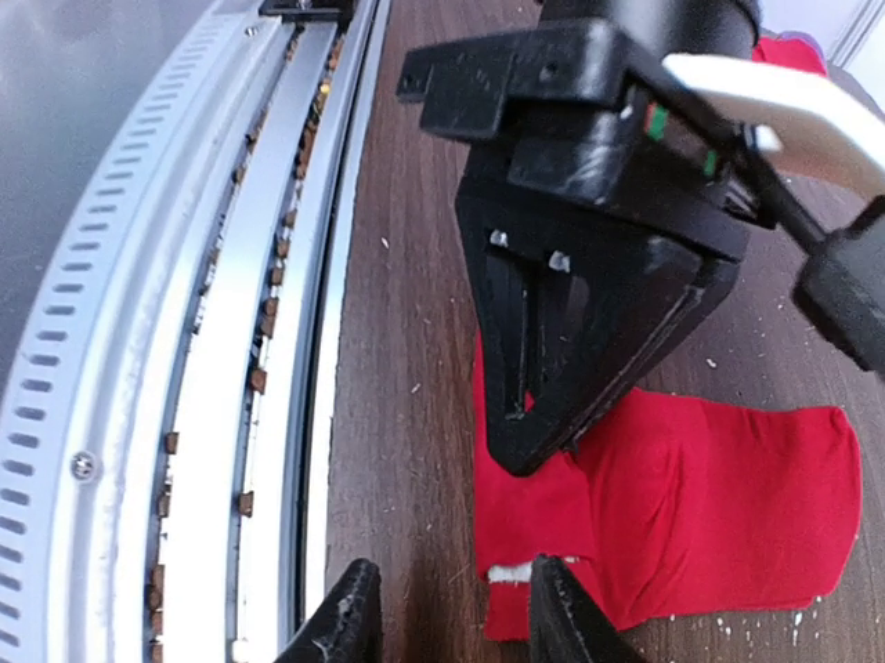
### Along the approach axis, how far is the red sock at 693,504 ahead of the jaws?
about 0.040 meters

### The gripper must shift which way to line up with the red sock at 693,504, left or right?
right

